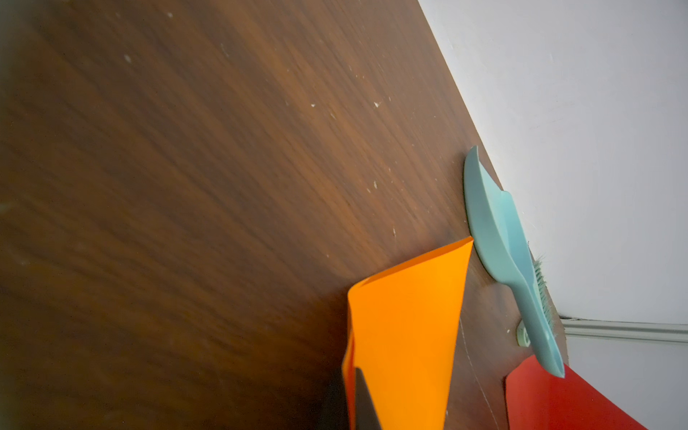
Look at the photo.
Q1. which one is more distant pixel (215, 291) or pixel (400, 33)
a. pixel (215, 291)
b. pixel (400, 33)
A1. b

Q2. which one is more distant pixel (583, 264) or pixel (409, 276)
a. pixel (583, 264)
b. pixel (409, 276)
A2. a

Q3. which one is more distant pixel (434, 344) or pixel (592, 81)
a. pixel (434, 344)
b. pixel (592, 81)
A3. b

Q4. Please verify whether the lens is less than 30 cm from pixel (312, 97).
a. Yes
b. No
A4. a

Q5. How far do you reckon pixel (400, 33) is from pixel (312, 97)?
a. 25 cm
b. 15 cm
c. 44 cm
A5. b

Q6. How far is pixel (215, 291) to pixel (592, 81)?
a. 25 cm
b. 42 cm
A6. b

